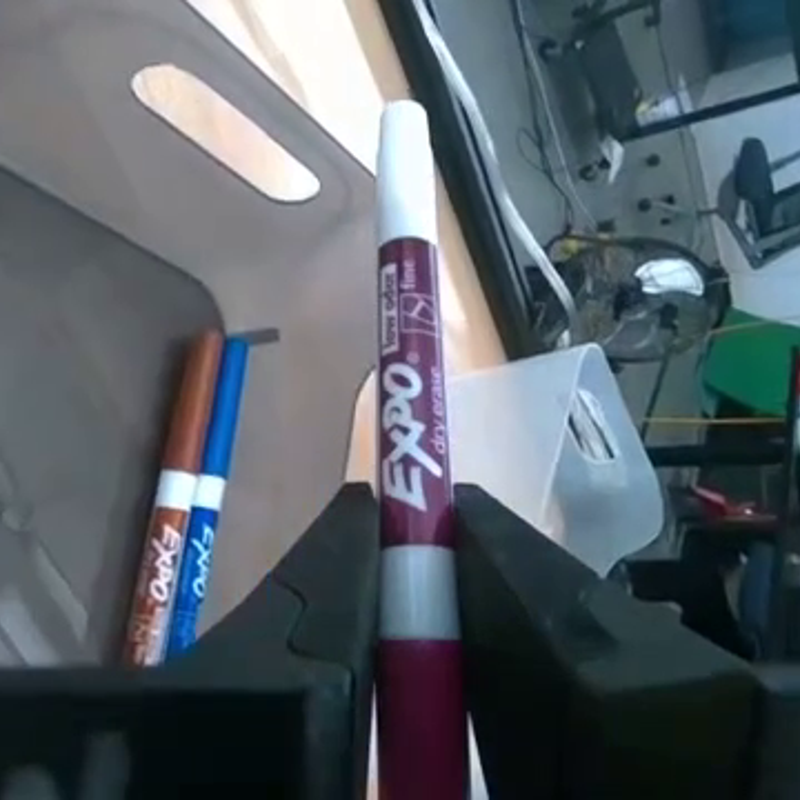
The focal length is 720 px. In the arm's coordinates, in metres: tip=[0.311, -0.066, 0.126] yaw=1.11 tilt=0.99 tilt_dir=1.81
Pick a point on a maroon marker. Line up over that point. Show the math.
Maroon marker: at (401, 423)
Spot straight below the gripper: (28, 537)
Error right in the picture: about -0.013 m (as if seen from straight overhead; perspective puts the point's pixel right of the landing spot)
Error up in the picture: about 0.013 m
Picture right, in the arm's axes = (cos(yaw), sin(yaw)) = (cos(1.11), sin(1.11)) = (0.445, 0.896)
Picture up, in the arm's axes = (-sin(yaw), cos(yaw)) = (-0.896, 0.445)
Move = error right * picture right + error up * picture up = -0.013 * (0.445, 0.896) + 0.013 * (-0.896, 0.445) = (-0.017, -0.006) m
Goal = tip + move = (0.311, -0.066) + (-0.017, -0.006) = (0.294, -0.072) m
Distance to move = sqrt((-0.017)^2 + (-0.006)^2) = 0.018 m
Lined up to begin with (within 0.02 m)? 0.018 < 0.02, so yes
